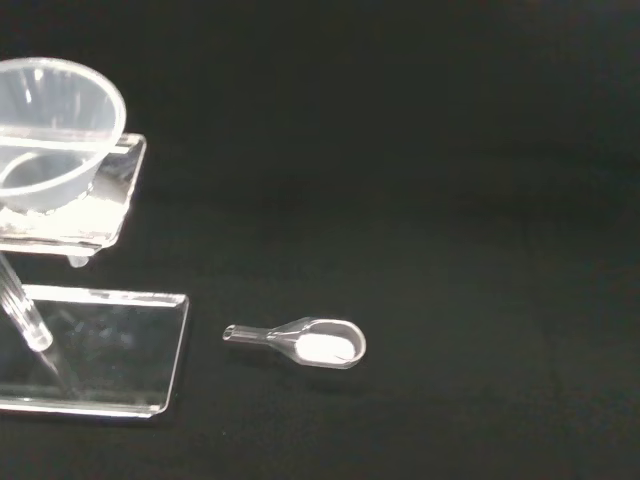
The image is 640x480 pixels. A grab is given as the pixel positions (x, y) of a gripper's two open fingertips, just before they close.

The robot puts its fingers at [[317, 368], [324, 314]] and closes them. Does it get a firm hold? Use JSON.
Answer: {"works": true}

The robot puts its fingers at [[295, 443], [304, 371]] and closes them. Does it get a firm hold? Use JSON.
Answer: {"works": false, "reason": "misses"}

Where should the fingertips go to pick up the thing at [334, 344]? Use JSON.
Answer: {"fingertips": [[314, 373], [323, 311]]}

